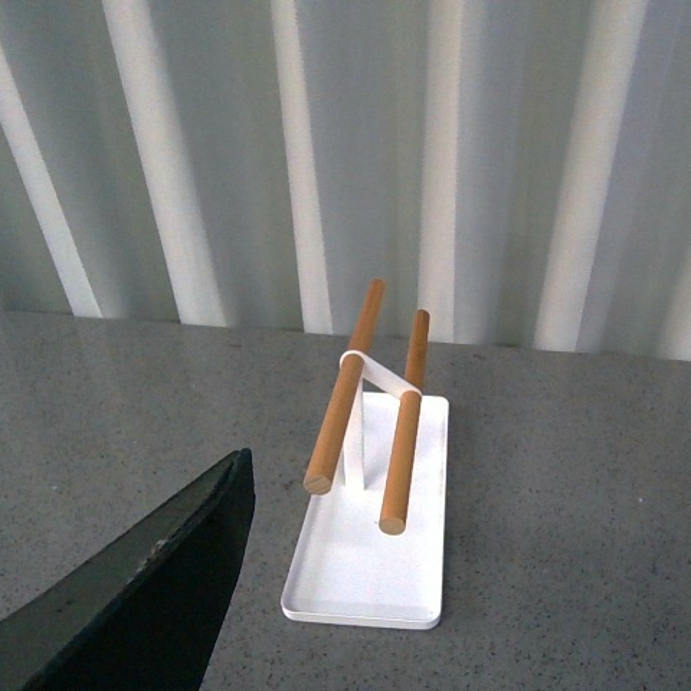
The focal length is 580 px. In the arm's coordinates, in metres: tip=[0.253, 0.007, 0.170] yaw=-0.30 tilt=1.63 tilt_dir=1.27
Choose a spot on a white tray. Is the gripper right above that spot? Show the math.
White tray: pixel (356, 576)
Where the gripper would land: below the picture
Gap right in the picture ≈ -0.053 m
Gap up in the picture ≈ 0.206 m
Picture right, in the arm's axes = (cos(yaw), sin(yaw)) = (cos(-0.30), sin(-0.30)) = (0.955, -0.296)
Picture up, in the arm's axes = (-sin(yaw), cos(yaw)) = (0.296, 0.955)
Move = gap right × picture right + gap up × picture up = -0.053 × (0.955, -0.296) + 0.206 × (0.296, 0.955) = (0.010, 0.212) m
Target = tip + move = (0.253, 0.007) + (0.010, 0.212) = (0.263, 0.219) m
Distance to move = √(0.010² + 0.212²) = 0.212 m
Lined up (within 0.02 m)? 0.212 ≥ 0.02, so no
